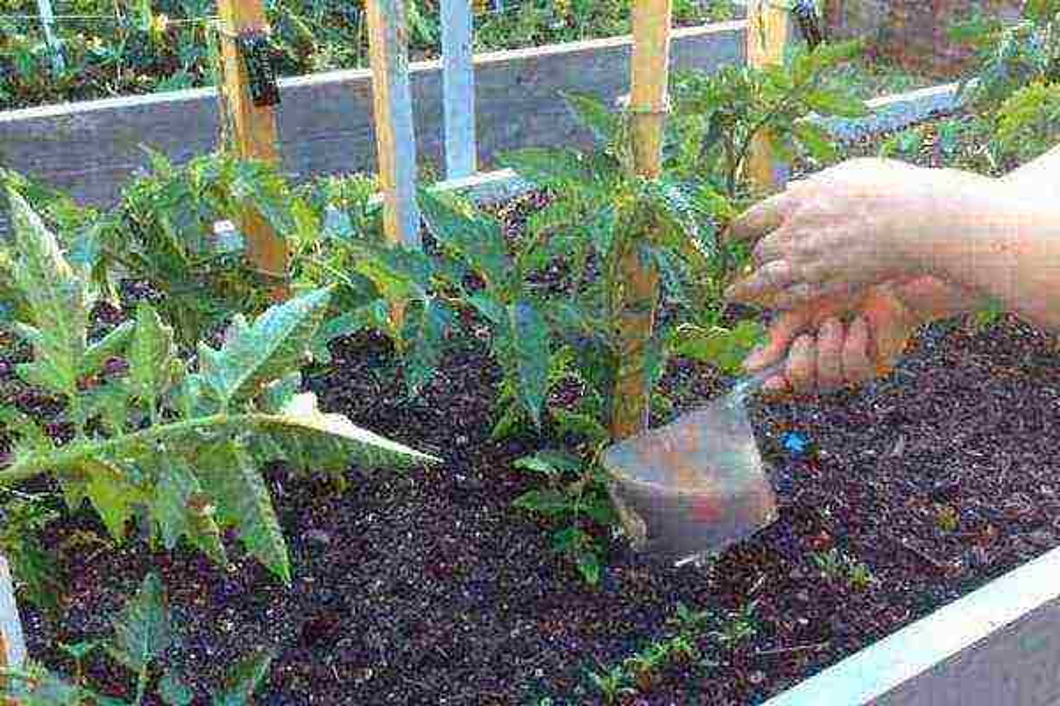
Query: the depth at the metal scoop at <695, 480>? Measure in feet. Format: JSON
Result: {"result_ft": 4.5}
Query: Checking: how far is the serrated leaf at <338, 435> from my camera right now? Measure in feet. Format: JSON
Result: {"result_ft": 2.9}
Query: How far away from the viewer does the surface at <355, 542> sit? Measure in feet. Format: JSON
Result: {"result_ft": 4.5}
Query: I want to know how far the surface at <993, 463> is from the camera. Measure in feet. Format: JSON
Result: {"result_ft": 5.0}
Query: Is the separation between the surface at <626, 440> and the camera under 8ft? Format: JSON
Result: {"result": true}
